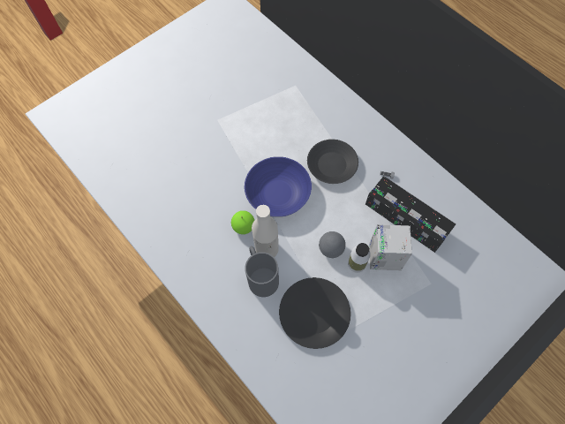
distance from camera to the box @ [390, 247] = 1.15 meters.
foreground pick, the plate @ [314, 313] vs the spot at [18, 172] = The plate @ [314, 313].
lens-to-ball @ [332, 245] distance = 1.22 meters.
the spot at [244, 365] range from camera = 1.17 meters.
point-to-point distance the spot at [244, 365]–the box @ [390, 247] = 0.43 meters.
the spot at [329, 235] depth (from camera) = 1.23 meters.
the ball @ [332, 245] to the plate @ [314, 313] straight line = 0.17 meters.
